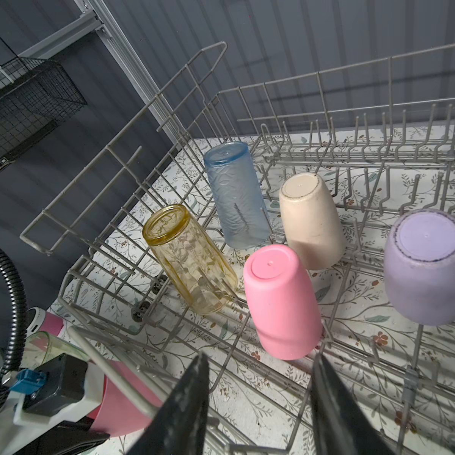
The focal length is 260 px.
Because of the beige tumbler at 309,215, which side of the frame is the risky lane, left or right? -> Right
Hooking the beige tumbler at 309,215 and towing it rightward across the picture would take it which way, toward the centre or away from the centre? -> Away from the centre
